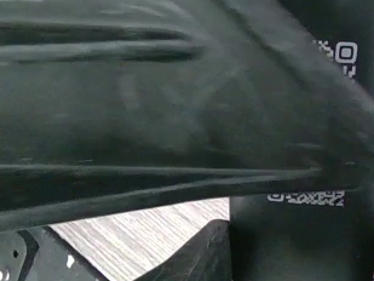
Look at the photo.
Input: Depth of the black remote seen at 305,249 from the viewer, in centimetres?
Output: 13.1 cm
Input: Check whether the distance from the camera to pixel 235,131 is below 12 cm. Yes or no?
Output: yes
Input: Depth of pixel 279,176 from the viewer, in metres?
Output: 0.083 m
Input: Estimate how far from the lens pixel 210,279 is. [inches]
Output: 4.4 in
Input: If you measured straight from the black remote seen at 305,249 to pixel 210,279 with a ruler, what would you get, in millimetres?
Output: 32 mm
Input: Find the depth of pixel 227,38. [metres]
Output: 0.073 m
